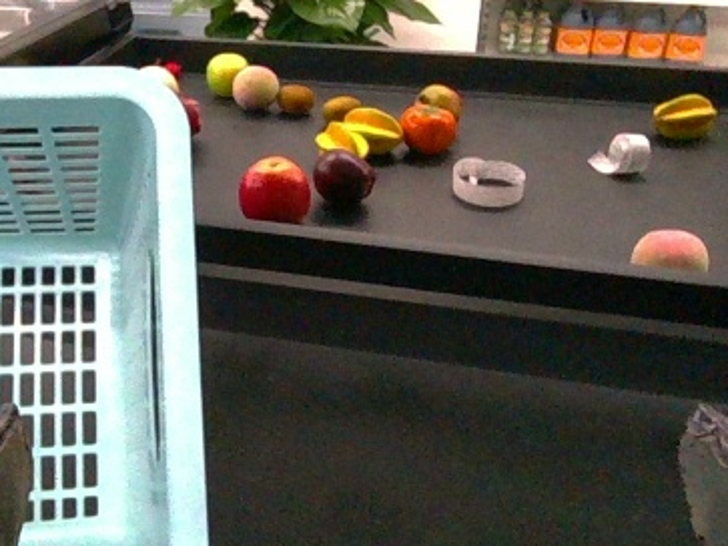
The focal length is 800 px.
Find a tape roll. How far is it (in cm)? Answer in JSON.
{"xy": [490, 179], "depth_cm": 114.3}
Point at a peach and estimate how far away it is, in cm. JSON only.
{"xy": [670, 249], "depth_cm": 91.1}
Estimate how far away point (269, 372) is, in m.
0.80
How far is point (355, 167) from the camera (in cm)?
109.5
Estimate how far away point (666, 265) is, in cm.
90.6
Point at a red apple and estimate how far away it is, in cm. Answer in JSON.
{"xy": [275, 187], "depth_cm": 103.6}
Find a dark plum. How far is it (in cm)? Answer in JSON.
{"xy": [345, 175], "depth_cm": 109.2}
